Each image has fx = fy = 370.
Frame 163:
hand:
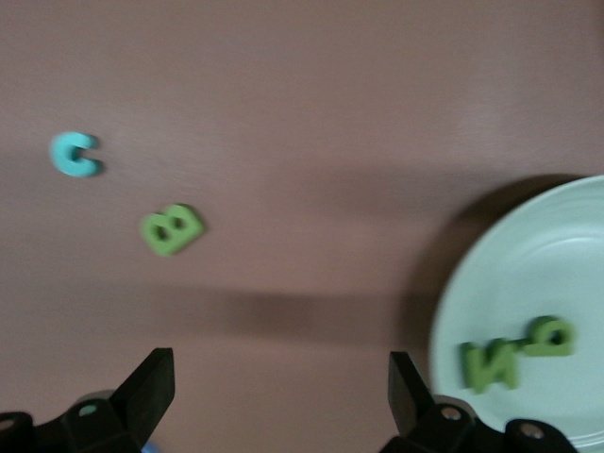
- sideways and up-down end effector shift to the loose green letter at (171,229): left by 7 cm, then up by 6 cm
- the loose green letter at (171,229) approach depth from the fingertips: 6 cm
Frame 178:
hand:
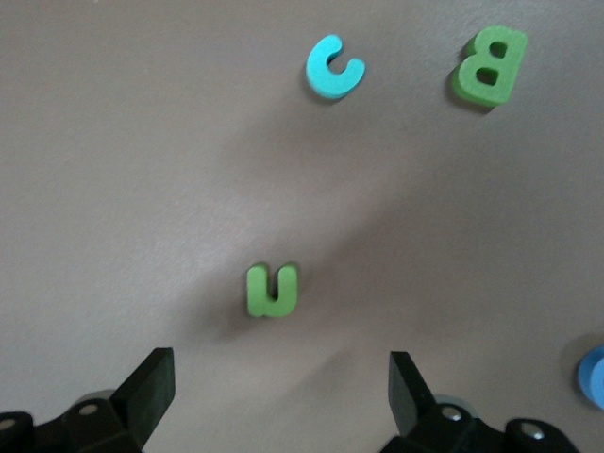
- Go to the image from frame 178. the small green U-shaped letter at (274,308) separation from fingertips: 3 cm
